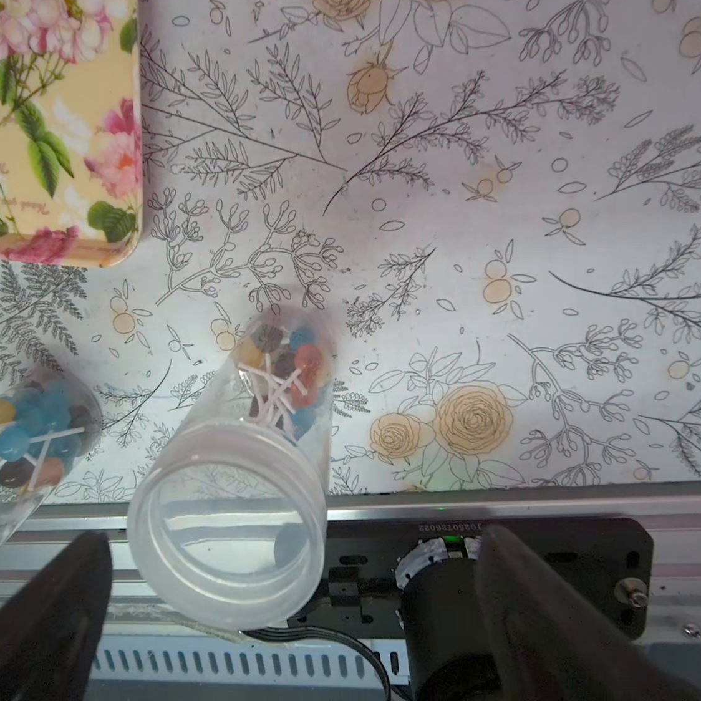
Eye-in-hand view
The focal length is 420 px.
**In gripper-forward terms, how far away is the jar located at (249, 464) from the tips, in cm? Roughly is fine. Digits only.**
3

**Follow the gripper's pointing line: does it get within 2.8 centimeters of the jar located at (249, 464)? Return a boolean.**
True

